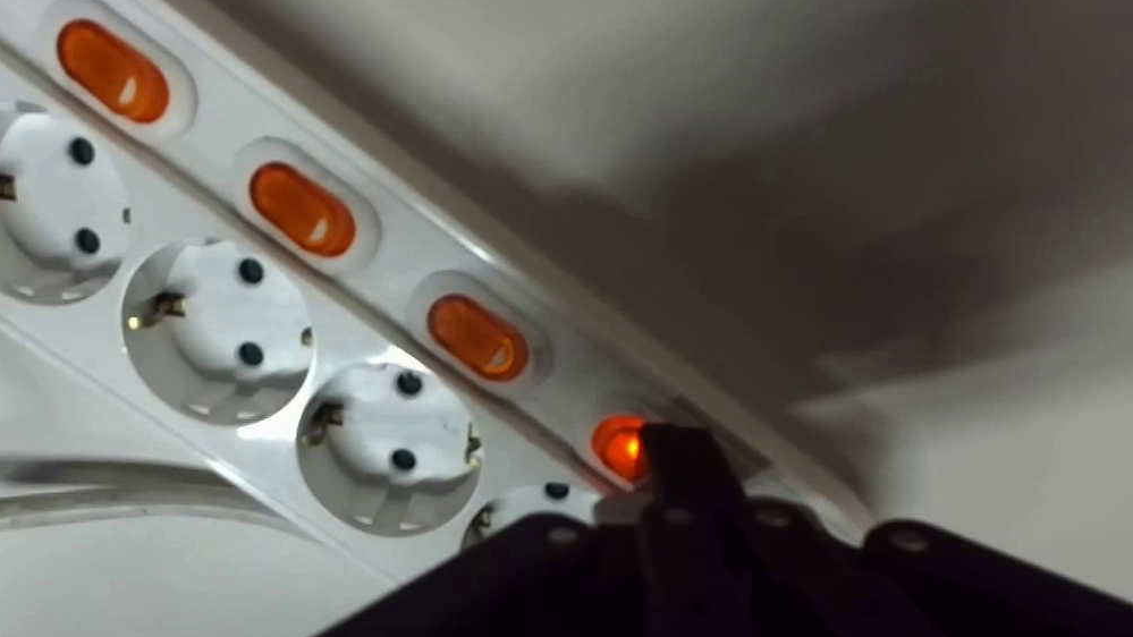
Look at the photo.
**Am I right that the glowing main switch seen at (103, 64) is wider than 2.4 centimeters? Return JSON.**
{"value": false}

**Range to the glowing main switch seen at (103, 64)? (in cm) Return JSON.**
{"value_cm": 15.0}

